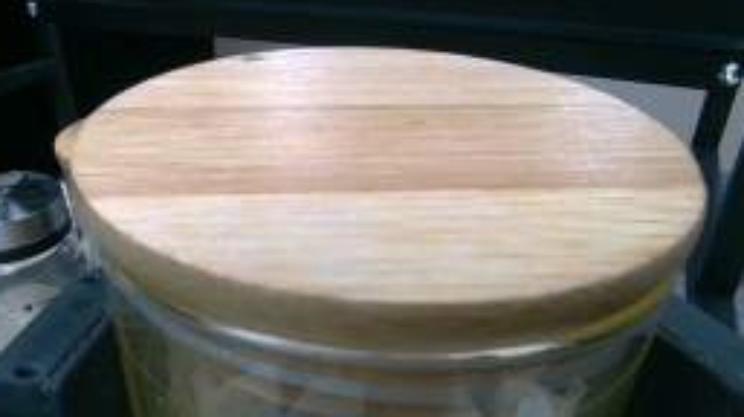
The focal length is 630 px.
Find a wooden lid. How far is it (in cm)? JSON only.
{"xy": [398, 201], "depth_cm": 6.1}
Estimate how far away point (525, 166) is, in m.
0.068
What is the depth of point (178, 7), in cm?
35.2
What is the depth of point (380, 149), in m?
0.071
